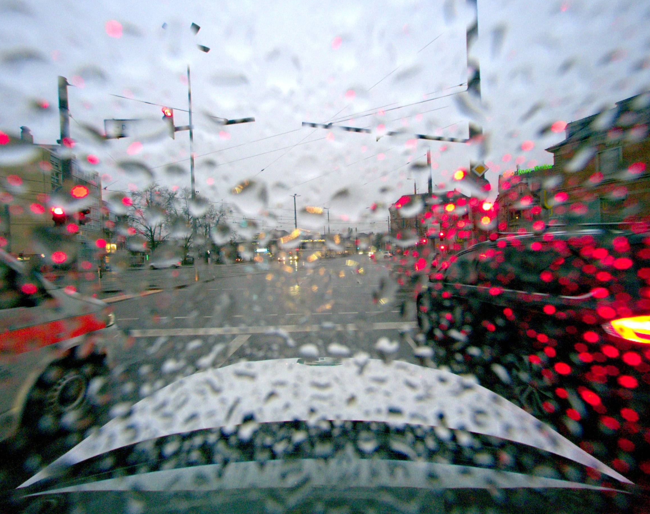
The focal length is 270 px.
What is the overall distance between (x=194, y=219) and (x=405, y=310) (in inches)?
531

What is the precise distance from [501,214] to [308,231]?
48.6m

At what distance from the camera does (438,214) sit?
10309mm

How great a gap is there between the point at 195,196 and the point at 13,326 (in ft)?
51.8

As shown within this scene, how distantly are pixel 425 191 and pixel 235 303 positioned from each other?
25.5 ft

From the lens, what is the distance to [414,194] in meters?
10.4

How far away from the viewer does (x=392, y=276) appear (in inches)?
1981

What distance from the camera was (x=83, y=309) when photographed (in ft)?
8.36

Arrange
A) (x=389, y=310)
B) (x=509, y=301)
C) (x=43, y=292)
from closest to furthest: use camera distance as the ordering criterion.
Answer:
(x=43, y=292)
(x=509, y=301)
(x=389, y=310)

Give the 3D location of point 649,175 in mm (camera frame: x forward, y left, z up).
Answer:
(22797, -25899, 6382)

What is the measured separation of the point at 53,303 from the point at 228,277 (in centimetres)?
1708

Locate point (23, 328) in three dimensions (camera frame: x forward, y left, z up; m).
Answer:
(2.00, 2.29, -0.54)

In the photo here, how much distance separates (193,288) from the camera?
42.2 ft

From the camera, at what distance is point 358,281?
14812mm

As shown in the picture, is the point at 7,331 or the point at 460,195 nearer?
the point at 7,331

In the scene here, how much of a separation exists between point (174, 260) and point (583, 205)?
4692 cm

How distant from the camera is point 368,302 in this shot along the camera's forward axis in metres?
8.54

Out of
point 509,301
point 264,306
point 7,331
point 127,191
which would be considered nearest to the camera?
point 7,331

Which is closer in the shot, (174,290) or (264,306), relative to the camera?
(264,306)

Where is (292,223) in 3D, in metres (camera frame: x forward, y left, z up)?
(56.59, 6.87, 6.85)

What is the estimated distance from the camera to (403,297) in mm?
9473

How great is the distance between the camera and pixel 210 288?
12.8m
